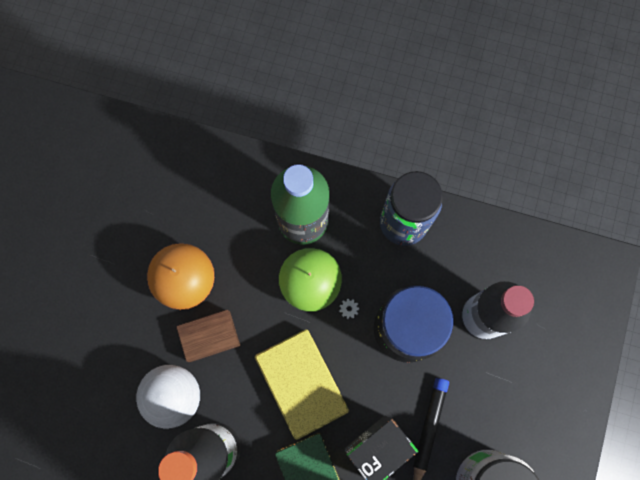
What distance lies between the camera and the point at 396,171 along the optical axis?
157.3 centimetres

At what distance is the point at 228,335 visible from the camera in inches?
33.01

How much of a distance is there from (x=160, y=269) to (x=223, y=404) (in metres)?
0.18

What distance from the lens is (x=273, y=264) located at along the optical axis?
0.88m

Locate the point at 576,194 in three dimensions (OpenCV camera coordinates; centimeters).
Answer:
(57.2, -10.1, 156.0)

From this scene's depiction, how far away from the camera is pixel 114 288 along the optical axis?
874 mm

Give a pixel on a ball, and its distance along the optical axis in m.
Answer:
(168, 396), 0.776 m

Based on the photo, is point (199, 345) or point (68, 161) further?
point (68, 161)

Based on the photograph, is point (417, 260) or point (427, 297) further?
point (417, 260)

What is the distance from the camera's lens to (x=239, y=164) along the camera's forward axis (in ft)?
2.98

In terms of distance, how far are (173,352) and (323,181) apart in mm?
287

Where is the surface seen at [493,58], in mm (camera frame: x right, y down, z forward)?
(404, -422, 1630)

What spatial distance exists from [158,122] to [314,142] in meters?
0.70

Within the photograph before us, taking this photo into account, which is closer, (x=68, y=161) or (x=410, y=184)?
(x=410, y=184)

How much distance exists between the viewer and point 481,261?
880 mm

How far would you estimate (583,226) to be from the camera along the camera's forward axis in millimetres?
1545

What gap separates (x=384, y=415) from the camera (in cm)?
83.9

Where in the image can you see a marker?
(430, 428)

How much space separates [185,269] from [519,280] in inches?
16.15
